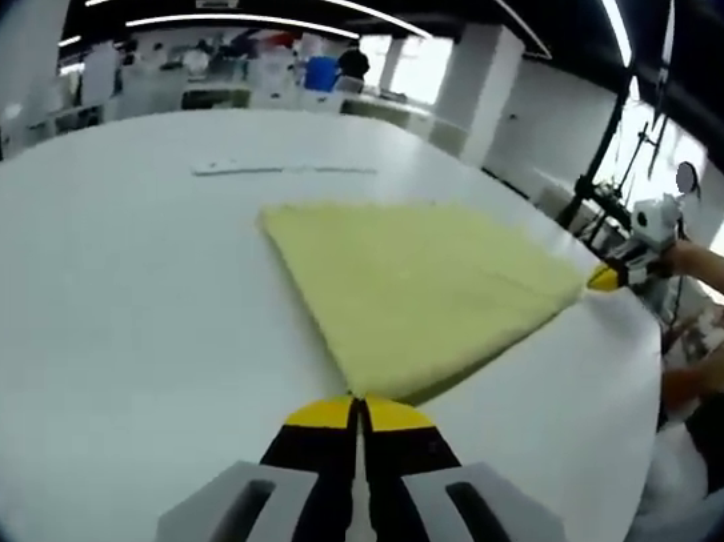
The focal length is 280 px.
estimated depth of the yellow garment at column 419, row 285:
0.223 m.
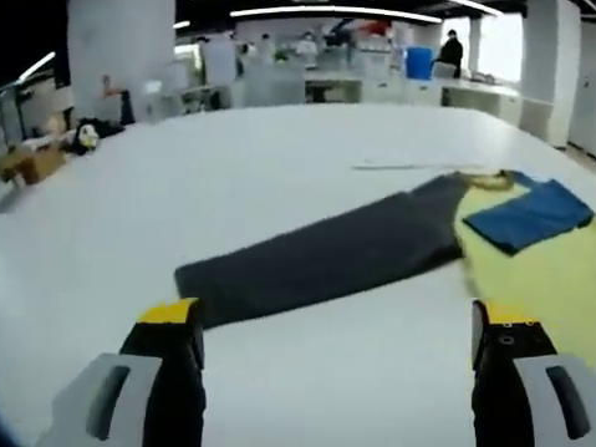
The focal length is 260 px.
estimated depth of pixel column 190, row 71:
2.039 m.
